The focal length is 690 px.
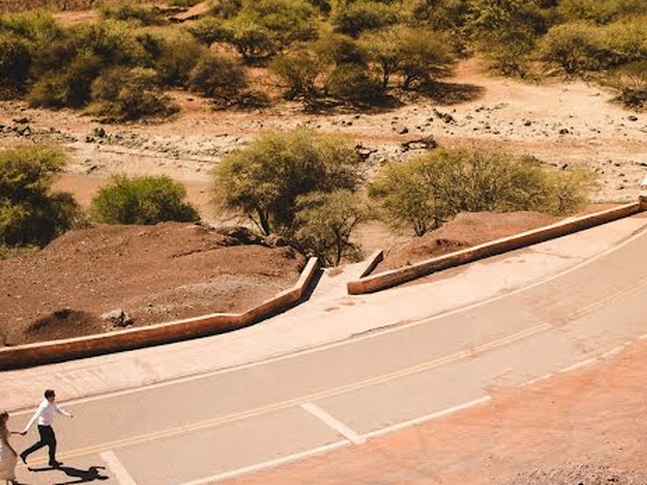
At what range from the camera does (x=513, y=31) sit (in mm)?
50098

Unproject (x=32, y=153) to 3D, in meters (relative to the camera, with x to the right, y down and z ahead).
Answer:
(-12.05, -3.85, 30.56)

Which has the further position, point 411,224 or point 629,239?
point 411,224

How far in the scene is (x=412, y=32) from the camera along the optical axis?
45.7m

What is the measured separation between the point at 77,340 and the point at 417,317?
23.4 ft

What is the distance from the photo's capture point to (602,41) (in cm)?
4431

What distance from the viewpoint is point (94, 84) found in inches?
1825

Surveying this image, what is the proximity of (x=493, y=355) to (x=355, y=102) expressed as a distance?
105ft

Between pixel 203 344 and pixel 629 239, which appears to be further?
pixel 629 239

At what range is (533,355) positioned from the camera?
13906 mm

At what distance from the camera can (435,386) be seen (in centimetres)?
1319

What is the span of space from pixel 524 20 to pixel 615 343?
43.0 metres

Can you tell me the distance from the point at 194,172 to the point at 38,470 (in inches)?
1005

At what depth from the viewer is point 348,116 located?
41814 millimetres

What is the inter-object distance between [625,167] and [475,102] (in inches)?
519

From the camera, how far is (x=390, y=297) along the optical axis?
55.3 ft

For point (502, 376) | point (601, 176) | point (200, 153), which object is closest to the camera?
point (502, 376)

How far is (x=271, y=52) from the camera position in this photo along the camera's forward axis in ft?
171

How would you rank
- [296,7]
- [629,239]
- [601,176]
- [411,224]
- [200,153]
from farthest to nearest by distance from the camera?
[296,7] > [200,153] > [601,176] > [411,224] > [629,239]

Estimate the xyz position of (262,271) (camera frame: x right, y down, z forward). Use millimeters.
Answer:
(-1596, 750, 19109)

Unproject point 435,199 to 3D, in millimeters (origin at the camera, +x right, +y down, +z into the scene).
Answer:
(4133, -1602, 25040)

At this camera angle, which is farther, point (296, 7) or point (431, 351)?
point (296, 7)

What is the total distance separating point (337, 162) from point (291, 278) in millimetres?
11277
